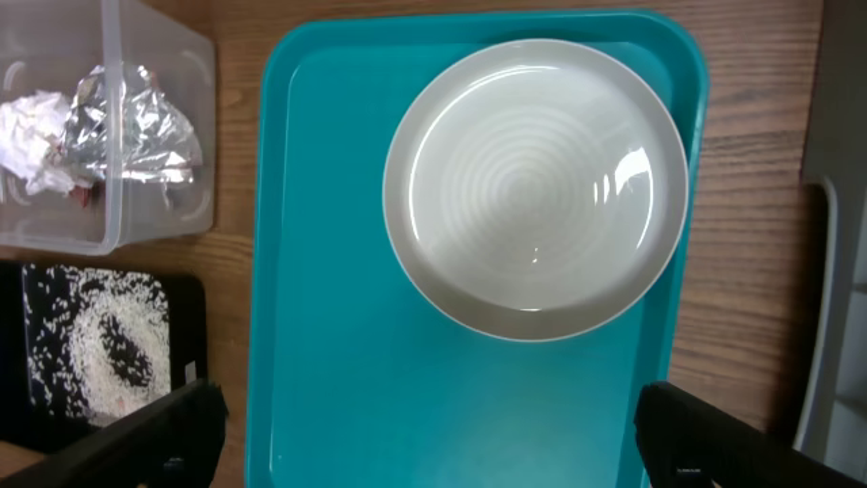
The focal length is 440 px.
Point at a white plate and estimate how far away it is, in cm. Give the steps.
Location: (537, 183)
Endpoints: (384, 189), (687, 189)
Size in the image = 687 − 384 = 303 px
Physical size ≈ 18.8 cm
Distance = focal length × physical size / size in the image = 440 × 18.8 / 303 = 27.3 cm
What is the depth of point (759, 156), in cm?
25.2
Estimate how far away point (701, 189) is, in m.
0.263
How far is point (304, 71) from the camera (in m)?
0.342
